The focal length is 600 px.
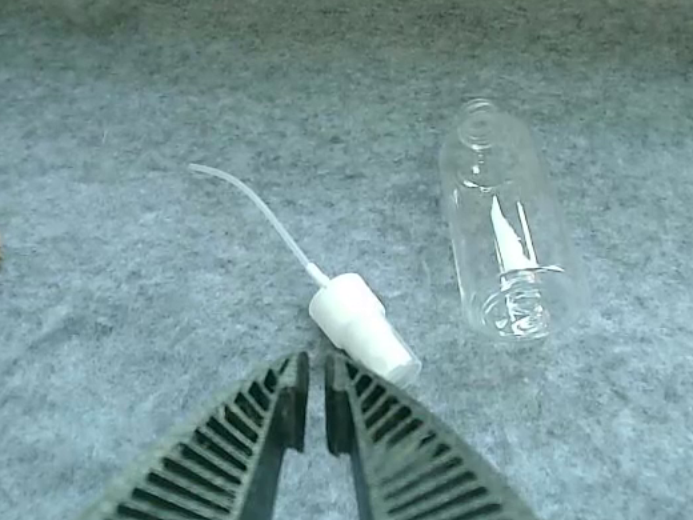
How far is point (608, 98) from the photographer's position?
30.5 cm

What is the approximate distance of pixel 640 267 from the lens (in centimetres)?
23.6

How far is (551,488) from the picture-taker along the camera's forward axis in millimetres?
183

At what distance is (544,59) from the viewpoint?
328 mm

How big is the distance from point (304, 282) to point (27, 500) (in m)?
0.116

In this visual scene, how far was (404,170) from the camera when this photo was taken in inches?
10.88

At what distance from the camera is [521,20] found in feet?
1.157

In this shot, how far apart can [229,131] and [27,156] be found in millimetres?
97

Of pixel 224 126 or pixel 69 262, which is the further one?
pixel 224 126

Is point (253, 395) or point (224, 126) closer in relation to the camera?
point (253, 395)

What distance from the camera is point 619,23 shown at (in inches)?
13.60

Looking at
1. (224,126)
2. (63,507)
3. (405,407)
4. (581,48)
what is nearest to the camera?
(405,407)

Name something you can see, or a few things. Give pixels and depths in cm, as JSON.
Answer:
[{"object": "bench", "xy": [115, 66], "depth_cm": 33.9}]

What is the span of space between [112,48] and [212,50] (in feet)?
0.194

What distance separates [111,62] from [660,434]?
1.062ft

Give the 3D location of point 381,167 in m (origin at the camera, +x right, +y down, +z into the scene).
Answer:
(0.016, -0.043, 0.278)

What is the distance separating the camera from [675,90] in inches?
12.08

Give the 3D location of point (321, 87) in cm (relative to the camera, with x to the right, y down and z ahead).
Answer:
(-1.3, -9.2, 32.0)
